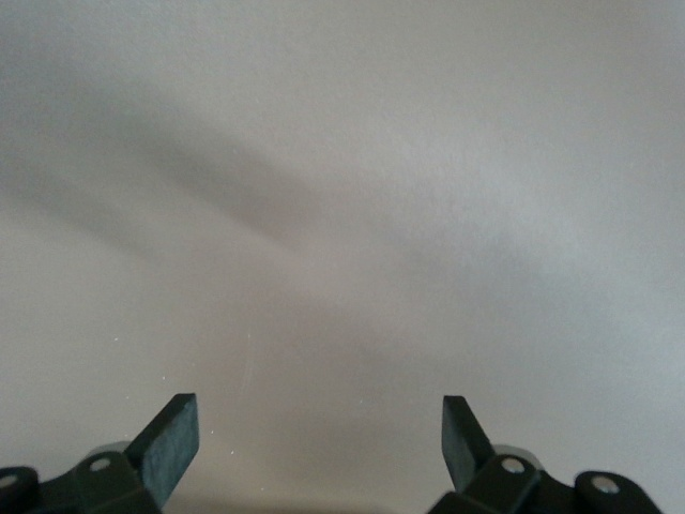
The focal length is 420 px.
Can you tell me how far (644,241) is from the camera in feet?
0.98

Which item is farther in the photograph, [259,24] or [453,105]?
[453,105]

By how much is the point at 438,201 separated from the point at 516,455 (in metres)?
0.19

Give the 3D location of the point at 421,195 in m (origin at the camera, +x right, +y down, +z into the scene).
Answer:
(0.048, -0.042, 0.266)

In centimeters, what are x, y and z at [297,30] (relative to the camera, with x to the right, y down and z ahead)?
(-2.7, -12.6, 22.4)

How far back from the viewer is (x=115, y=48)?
21.8cm

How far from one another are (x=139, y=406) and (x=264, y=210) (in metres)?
0.18

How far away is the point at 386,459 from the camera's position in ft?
1.14

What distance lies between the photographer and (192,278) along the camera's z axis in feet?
0.88

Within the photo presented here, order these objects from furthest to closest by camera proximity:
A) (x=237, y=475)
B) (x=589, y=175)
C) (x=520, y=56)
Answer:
(x=237, y=475) → (x=589, y=175) → (x=520, y=56)

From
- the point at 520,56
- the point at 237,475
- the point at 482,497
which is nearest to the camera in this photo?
the point at 482,497

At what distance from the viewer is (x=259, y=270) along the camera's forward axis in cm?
27.3

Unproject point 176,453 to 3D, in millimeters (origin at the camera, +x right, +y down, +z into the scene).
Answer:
(-55, 62, 132)

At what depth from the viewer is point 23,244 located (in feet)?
0.82

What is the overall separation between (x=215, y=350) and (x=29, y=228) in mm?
136

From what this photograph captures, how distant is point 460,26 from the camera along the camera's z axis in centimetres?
23.2

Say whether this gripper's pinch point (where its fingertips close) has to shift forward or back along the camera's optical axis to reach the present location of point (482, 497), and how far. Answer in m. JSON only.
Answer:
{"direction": "back", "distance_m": 0.074}

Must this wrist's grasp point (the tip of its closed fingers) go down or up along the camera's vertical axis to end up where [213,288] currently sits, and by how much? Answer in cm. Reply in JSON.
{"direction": "up", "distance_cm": 4.4}

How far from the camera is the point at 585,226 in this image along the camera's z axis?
0.29 meters

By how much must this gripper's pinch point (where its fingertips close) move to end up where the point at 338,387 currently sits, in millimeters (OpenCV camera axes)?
(5, 33, 150)

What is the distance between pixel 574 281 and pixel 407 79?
0.622 feet

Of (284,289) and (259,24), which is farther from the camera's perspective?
(284,289)

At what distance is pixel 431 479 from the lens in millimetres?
364

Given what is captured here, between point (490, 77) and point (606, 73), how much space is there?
0.07 metres

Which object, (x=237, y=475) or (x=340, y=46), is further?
(x=237, y=475)

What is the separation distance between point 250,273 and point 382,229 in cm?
9.1

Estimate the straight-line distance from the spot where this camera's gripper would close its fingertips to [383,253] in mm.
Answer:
137
